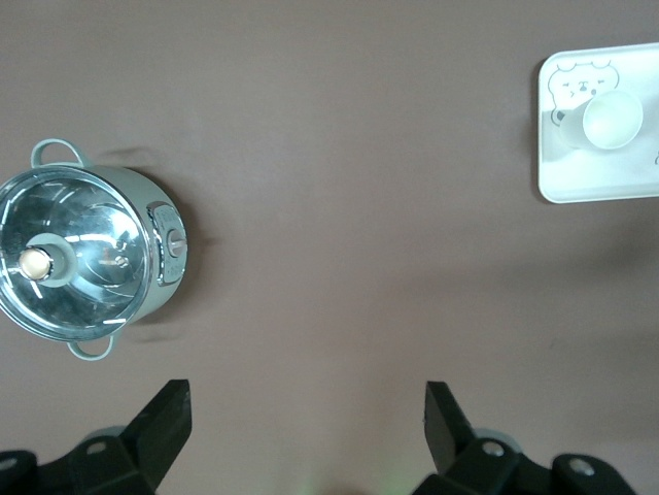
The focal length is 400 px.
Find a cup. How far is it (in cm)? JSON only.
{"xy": [604, 123], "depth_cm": 55.3}
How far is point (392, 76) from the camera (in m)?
0.61
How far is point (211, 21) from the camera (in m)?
0.61
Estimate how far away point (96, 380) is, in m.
0.71
